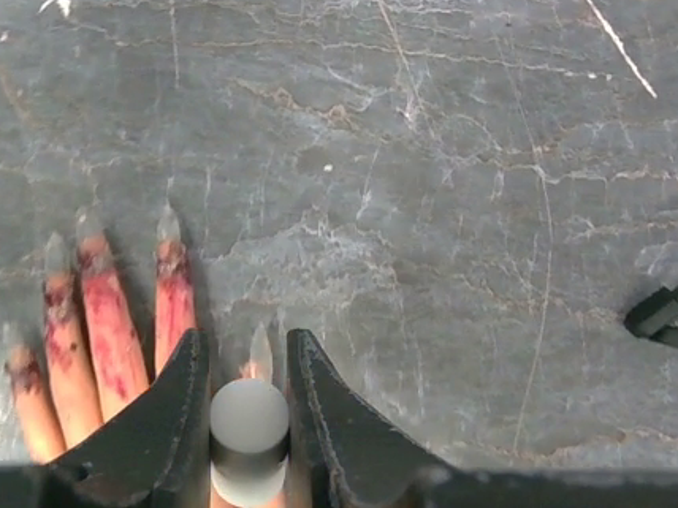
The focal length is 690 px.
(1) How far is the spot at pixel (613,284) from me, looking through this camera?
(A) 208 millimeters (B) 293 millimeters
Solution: (B) 293 millimeters
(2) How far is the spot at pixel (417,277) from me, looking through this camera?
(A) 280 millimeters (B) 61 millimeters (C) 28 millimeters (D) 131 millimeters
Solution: (A) 280 millimeters
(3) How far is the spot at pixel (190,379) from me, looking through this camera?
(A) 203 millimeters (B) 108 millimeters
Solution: (B) 108 millimeters
